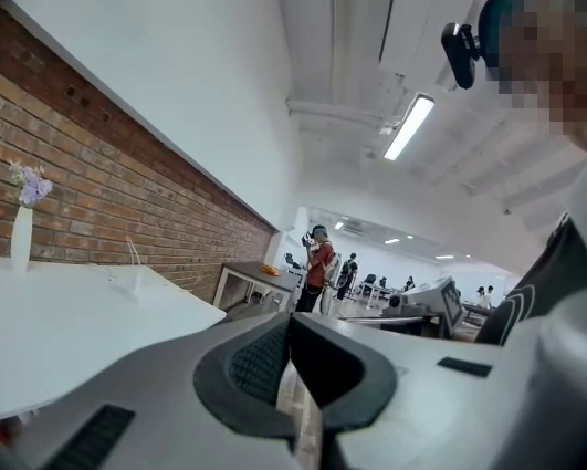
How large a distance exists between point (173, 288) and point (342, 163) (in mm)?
3615

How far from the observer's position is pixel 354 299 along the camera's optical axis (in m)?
5.199

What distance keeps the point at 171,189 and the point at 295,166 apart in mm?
2543

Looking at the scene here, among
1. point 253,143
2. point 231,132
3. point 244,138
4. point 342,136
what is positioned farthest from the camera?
point 342,136

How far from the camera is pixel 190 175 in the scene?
99.0 centimetres

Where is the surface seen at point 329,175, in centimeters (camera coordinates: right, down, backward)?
(78.8, -128.1, -341.2)

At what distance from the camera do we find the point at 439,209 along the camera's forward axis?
3.011 m

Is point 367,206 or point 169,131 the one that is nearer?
point 169,131

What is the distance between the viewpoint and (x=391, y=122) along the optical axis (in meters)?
1.536

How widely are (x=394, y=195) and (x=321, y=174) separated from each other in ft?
5.349

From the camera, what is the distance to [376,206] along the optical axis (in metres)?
3.258

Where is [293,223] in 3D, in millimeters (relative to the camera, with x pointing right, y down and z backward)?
(0, -234, -3508)

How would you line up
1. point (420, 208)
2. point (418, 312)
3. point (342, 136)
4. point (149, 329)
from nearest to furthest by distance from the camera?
point (418, 312), point (149, 329), point (342, 136), point (420, 208)

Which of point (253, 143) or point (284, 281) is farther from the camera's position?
point (284, 281)

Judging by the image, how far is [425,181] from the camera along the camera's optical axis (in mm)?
3065

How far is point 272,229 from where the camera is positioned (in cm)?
327.4

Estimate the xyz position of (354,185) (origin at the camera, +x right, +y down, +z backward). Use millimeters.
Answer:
(1290, -1048, -3332)

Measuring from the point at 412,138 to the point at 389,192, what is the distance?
1.287 m

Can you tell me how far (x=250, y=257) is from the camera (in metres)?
2.531

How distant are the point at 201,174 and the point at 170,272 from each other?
29.88 inches

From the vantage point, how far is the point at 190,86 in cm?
58.2

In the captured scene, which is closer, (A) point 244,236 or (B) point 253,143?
(B) point 253,143

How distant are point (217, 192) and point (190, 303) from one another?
978mm
